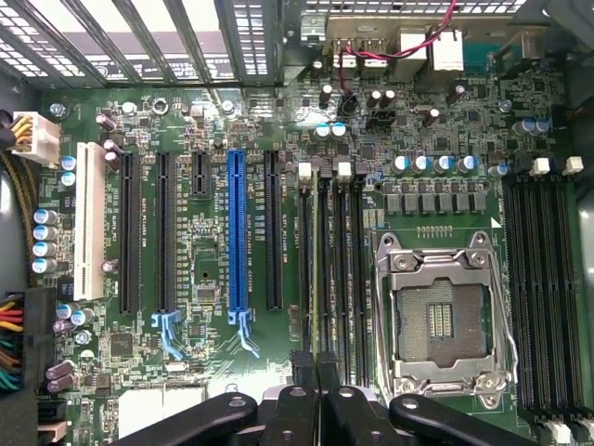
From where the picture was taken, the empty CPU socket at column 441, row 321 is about 21.1 cm away.
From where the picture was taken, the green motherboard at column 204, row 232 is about 21.2 cm away.
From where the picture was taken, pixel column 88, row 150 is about 20.0 cm away.
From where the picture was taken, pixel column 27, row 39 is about 17.0 cm away.
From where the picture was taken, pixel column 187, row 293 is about 20.9 cm away.
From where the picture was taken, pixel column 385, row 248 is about 21.4 cm away.
